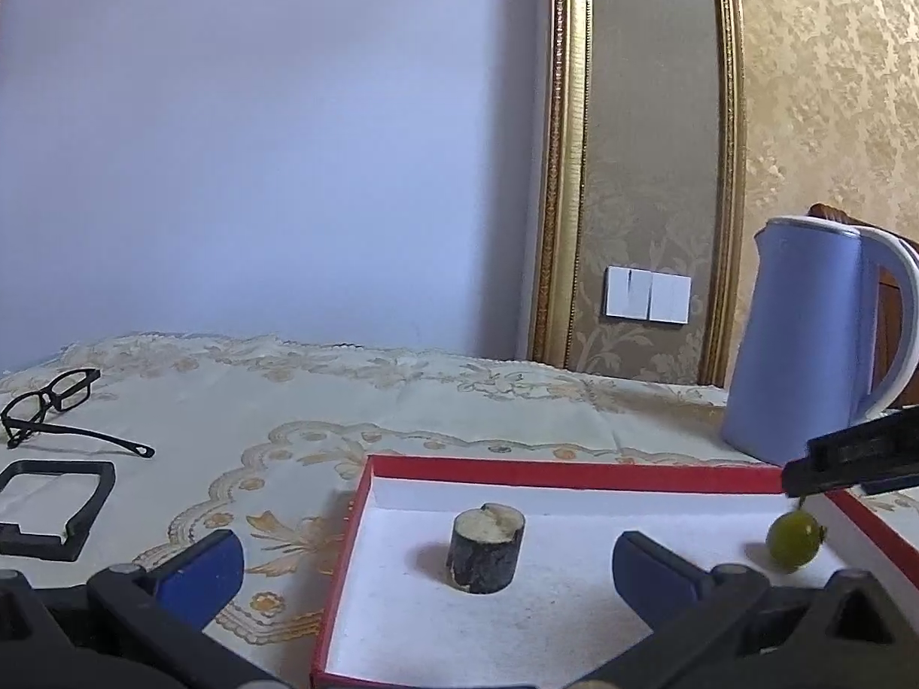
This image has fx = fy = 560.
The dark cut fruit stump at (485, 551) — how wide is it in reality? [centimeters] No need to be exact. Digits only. 3
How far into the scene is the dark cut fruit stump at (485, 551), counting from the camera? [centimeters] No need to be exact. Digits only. 25
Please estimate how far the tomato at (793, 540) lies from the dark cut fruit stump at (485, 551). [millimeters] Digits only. 188
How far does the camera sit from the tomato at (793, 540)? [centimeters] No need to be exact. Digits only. 27
